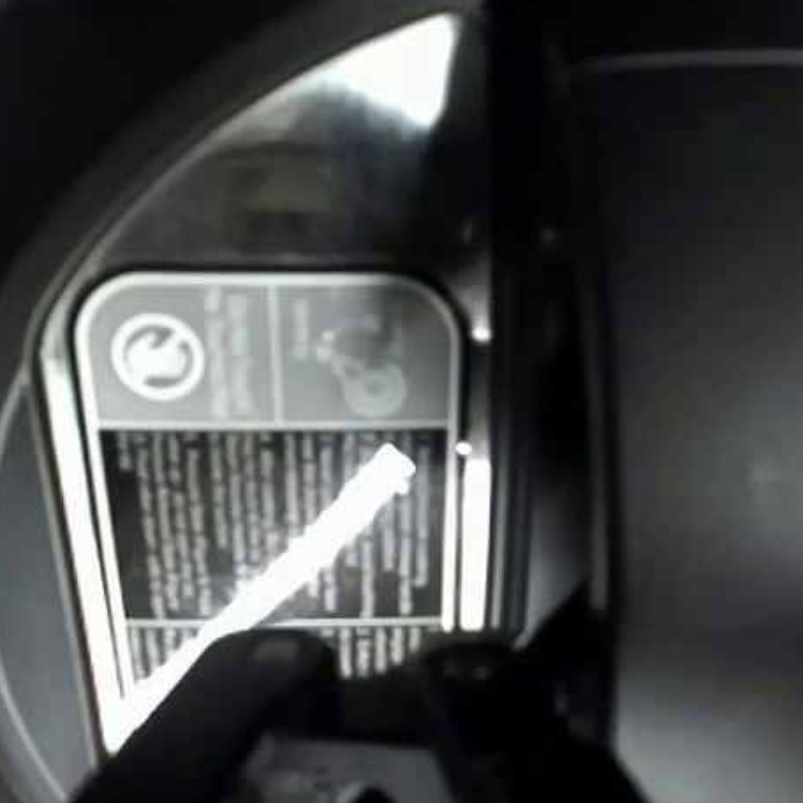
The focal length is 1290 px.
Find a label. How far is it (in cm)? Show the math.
Location: (268, 383)
Opposite edges: (95, 510), (455, 486)
Apparent size = √((455 − 95)² + (510 − 486)²) = 361 px
True size ≈ 4.7 cm
Distance from the camera = focal length × true size ÷ apparent size = 1290 × 4.7 ÷ 361 = 16.8 cm
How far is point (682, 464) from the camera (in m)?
0.127
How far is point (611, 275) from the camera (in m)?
0.124
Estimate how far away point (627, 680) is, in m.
0.132
